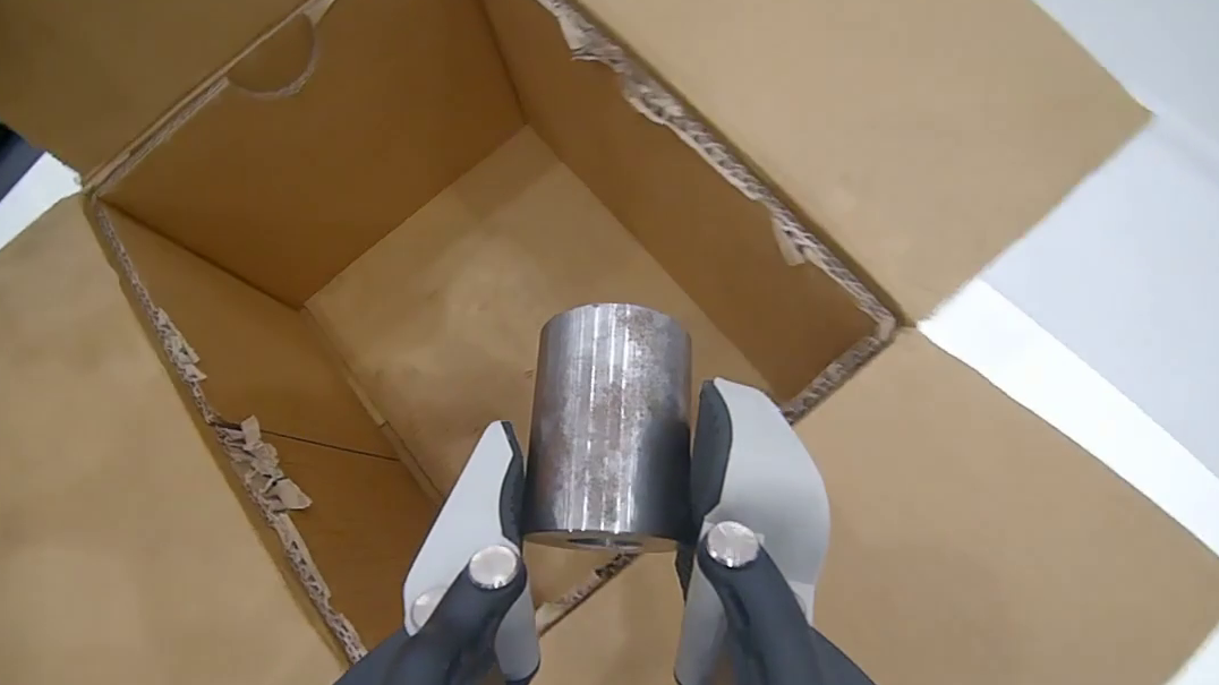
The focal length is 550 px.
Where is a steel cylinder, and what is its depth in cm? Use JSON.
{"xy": [614, 369], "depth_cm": 11.2}
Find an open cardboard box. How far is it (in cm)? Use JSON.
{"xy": [371, 88], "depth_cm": 29.6}
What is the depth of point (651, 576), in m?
0.189
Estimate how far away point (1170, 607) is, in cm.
14.7
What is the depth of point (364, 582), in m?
0.238
